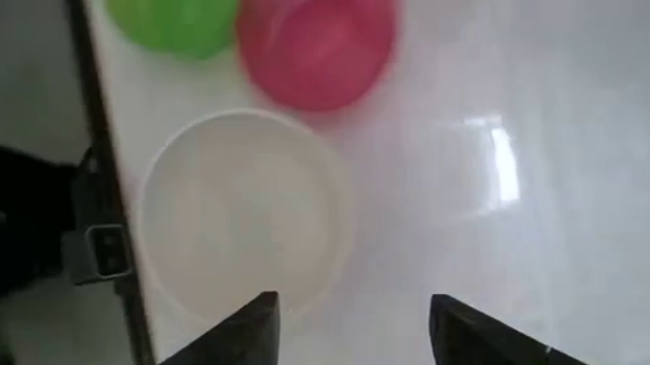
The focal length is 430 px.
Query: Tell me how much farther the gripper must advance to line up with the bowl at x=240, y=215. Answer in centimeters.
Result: 23 cm from the fingertips.
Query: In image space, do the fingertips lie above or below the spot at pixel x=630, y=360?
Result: In the photo, the fingertips are above the spot at pixel x=630, y=360.
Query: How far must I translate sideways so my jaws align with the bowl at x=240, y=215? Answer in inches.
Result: Roughly 3 in left for the bowl at x=240, y=215.
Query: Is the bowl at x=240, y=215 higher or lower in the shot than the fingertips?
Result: In the shot, the bowl at x=240, y=215 appears higher than the fingertips.
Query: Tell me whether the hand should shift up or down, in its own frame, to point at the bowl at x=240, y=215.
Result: Move the gripper down.
